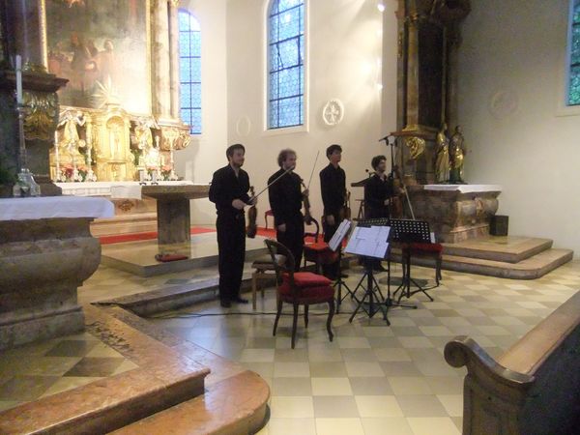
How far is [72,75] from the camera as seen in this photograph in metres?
9.05

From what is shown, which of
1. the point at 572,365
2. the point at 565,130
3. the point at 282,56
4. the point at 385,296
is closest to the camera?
the point at 572,365

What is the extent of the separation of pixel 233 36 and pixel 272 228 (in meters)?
5.52

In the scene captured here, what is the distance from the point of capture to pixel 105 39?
949cm

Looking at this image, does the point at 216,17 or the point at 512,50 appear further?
the point at 216,17

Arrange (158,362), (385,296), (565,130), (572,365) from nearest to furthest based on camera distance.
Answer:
(572,365), (158,362), (385,296), (565,130)

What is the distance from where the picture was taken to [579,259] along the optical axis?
723 cm

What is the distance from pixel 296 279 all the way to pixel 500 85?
21.7 ft

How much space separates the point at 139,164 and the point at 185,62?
415 cm

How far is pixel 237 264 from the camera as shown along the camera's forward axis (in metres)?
4.53

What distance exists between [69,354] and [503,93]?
26.6 ft

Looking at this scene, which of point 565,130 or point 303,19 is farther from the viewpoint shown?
point 303,19

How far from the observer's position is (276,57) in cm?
1128

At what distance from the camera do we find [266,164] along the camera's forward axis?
11422 millimetres

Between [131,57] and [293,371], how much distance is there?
29.5 ft

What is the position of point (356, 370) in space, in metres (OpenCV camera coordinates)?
(0.47, 1.09, 3.11)

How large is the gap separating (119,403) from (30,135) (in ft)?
8.50

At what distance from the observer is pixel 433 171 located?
801cm

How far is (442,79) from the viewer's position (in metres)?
8.20

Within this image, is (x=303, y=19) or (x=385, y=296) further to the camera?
(x=303, y=19)

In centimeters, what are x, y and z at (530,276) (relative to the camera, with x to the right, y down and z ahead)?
(316, 78, 575)

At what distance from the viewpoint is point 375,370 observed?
3.12 metres

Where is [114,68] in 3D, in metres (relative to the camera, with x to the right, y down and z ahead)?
(-3.86, -3.28, 9.59)
